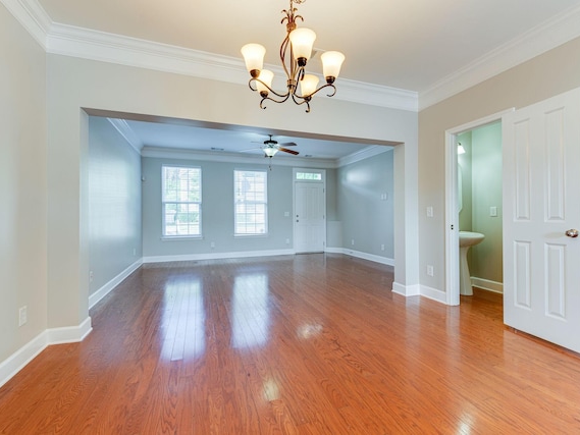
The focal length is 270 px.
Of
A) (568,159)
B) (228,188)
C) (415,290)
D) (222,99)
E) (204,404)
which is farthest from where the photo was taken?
(228,188)

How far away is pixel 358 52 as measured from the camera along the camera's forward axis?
8.82ft

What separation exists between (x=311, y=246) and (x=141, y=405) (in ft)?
21.0

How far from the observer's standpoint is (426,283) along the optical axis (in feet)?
11.9

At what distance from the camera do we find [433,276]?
350 centimetres

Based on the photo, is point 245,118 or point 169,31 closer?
point 169,31

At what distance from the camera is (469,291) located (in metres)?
3.69

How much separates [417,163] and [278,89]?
210 centimetres

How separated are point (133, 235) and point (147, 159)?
6.33 ft

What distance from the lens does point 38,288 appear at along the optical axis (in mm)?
2204

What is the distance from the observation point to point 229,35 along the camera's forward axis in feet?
7.96

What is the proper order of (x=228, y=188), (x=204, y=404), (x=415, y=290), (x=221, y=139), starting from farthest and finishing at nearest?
(x=228, y=188), (x=221, y=139), (x=415, y=290), (x=204, y=404)

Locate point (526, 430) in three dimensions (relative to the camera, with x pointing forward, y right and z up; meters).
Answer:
(1.34, 1.17, -1.05)

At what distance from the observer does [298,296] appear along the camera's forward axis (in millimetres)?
3633

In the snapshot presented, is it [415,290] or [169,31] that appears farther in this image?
[415,290]

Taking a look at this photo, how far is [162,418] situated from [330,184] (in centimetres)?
716

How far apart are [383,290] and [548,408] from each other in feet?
7.95

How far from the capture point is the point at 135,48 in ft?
8.34

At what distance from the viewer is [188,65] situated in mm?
2721

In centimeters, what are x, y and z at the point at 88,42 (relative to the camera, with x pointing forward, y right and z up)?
(241, -178, 155)

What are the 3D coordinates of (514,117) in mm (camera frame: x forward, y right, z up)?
(2528, 2082, 927)

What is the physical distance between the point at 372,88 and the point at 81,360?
3.97 m

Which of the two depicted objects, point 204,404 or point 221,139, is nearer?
point 204,404
